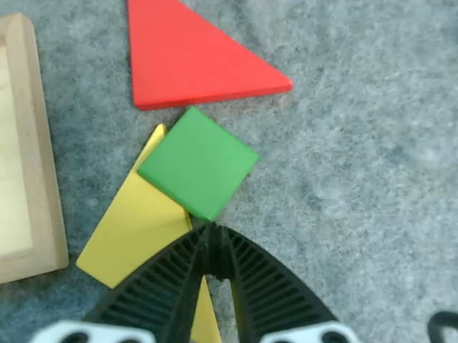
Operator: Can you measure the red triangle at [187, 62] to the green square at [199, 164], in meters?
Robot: Around 0.047m.
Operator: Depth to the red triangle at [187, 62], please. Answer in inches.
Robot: Looks like 5.5in.
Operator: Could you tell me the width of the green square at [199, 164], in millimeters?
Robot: Close to 35mm.
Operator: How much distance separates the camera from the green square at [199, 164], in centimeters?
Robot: Around 12.8cm.
